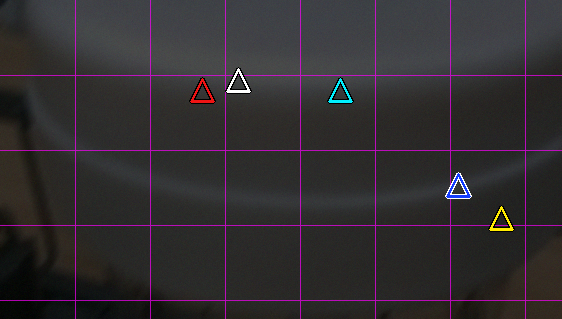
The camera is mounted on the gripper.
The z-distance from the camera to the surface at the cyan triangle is 74 mm.
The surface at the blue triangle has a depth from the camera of 80 mm.
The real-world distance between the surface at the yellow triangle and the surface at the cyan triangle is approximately 27 mm.
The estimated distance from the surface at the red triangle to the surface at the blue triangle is 30 mm.
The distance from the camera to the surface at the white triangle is 75 mm.
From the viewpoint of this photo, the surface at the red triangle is 76 mm away.
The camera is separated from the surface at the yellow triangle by 85 mm.
